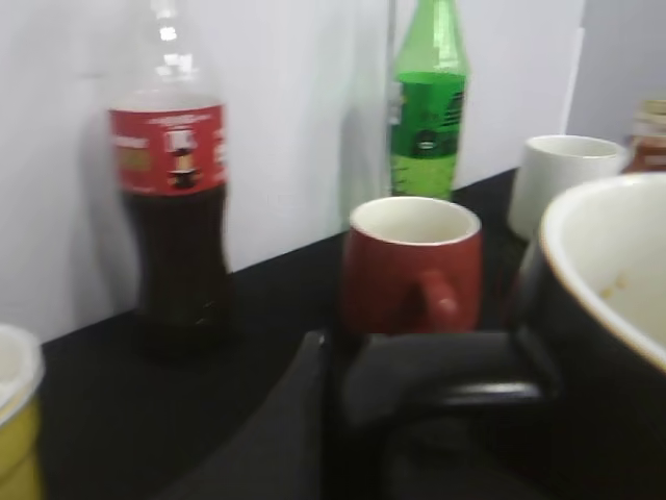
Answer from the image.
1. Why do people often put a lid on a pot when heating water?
A lid keeps the heat in, so the water boils sooner.
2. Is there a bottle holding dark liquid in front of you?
Yes, there is.
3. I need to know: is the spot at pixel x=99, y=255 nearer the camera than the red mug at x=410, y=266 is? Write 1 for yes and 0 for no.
0
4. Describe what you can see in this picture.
Several mugs and cups in different colors stand on a dark surface with drink bottles behind them, near a pale wall.
